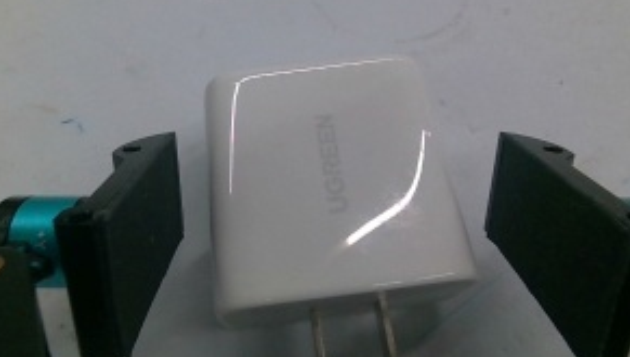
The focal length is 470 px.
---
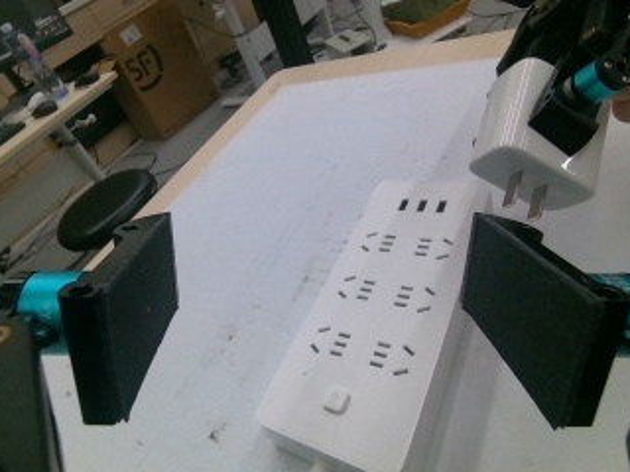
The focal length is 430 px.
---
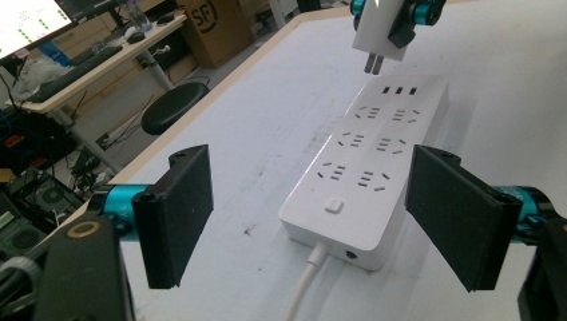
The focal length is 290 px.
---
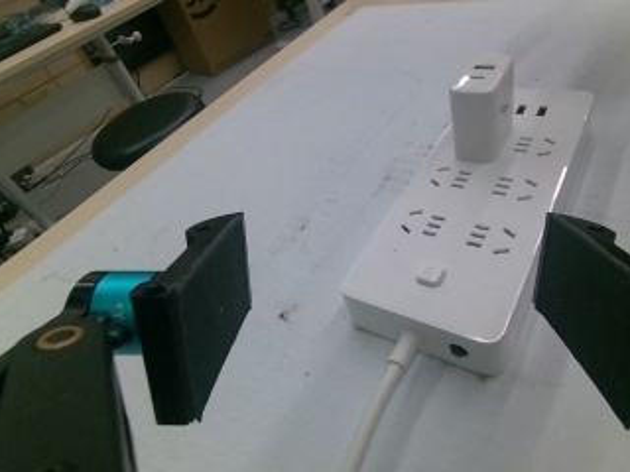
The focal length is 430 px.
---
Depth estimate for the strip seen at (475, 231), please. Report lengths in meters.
0.224
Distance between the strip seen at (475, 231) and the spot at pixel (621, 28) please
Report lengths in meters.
0.330
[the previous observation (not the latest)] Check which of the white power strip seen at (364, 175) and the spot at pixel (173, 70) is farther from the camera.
spot at pixel (173, 70)
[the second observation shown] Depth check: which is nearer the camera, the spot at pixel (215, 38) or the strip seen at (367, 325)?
strip seen at (367, 325)
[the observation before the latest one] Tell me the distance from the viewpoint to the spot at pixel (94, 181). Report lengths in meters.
1.742
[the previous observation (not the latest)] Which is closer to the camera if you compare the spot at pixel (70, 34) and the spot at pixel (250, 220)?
spot at pixel (250, 220)
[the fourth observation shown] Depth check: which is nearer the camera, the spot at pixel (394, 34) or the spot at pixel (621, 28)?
spot at pixel (621, 28)
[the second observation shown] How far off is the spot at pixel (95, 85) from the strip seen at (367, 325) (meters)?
1.470
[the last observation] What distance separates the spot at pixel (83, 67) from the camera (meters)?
1.977
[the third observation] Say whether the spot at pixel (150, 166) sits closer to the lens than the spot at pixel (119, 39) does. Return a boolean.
True
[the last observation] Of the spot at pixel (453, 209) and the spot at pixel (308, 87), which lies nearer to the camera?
spot at pixel (453, 209)
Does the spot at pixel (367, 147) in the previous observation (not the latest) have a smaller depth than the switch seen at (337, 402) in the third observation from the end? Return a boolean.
False
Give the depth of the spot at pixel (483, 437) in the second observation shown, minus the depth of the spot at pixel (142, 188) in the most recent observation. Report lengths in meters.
-0.199
